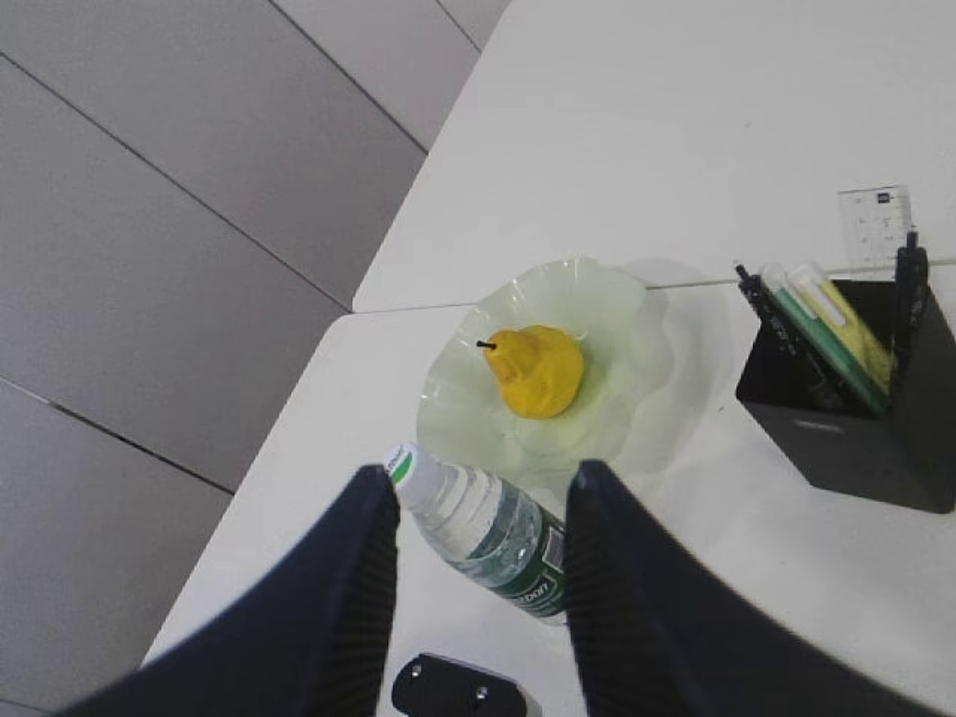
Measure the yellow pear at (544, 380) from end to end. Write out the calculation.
True size: about 7.2 cm
Opposite edges: (521, 329), (559, 412)
Size in the image = sqrt((559 - 521)^2 + (412 - 329)^2) = 91 px
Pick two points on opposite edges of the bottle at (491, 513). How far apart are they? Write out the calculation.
True size: about 5.6 cm
Opposite edges: (457, 568), (511, 484)
Size in the image = sqrt((511 - 457)^2 + (568 - 484)^2) = 100 px
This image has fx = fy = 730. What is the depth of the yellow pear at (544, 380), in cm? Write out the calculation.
Depth = focal length * true size / size in the image = 730 * 7.2 / 91 = 57.8 cm
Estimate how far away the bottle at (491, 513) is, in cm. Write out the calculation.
Depth = focal length * true size / size in the image = 730 * 5.6 / 100 = 40.9 cm
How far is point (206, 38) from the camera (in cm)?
135.5
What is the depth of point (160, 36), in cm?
129.6
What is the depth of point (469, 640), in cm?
52.4
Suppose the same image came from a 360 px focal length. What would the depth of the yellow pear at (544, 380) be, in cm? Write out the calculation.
Depth = focal length * true size / size in the image = 360 * 7.2 / 91 = 28.5 cm
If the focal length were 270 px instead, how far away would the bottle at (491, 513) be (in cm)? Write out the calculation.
Depth = focal length * true size / size in the image = 270 * 5.6 / 100 = 15.1 cm
